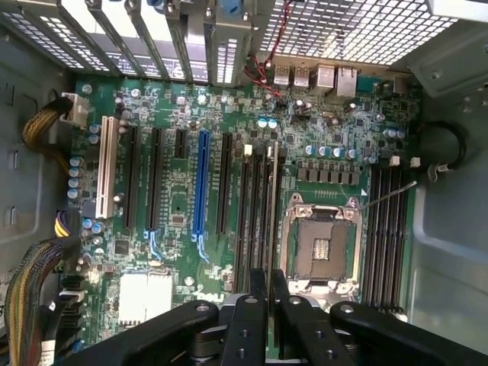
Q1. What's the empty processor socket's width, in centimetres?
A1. 4.6 cm

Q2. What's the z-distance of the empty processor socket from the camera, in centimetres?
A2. 28.2 cm

